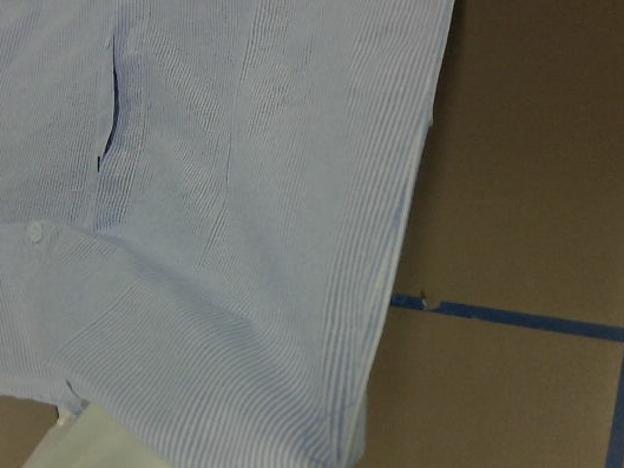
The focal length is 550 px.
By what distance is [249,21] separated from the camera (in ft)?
1.075

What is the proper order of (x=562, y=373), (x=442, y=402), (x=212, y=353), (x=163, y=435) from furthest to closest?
(x=442, y=402) → (x=562, y=373) → (x=212, y=353) → (x=163, y=435)

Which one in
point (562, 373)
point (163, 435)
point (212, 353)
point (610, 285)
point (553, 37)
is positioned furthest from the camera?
point (562, 373)

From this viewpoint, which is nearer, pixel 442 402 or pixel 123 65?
pixel 123 65

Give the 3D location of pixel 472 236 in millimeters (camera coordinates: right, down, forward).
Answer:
(107, 1, 370)

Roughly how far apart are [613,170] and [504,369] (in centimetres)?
15.3

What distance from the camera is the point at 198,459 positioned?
0.656ft

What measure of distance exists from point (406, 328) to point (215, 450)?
0.236 metres

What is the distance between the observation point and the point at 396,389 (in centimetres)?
43.2

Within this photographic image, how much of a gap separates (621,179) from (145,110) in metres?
0.295

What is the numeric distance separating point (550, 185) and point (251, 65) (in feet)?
0.645

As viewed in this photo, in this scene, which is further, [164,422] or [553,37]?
[553,37]

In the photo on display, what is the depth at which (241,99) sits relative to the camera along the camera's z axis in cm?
32.8

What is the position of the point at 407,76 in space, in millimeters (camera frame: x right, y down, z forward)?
(52, -86, 296)

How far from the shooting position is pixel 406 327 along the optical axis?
0.411m

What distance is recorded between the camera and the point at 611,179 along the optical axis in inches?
12.79

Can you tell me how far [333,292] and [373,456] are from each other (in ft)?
0.924

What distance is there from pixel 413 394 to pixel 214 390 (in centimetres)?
24.5

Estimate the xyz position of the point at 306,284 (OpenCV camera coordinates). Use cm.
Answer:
(-0.3, 2.4, 25.6)

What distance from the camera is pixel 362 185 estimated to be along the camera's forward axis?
0.897 ft

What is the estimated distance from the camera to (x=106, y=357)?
0.903ft

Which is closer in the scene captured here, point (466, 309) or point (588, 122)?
point (588, 122)

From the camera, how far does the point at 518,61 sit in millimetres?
325
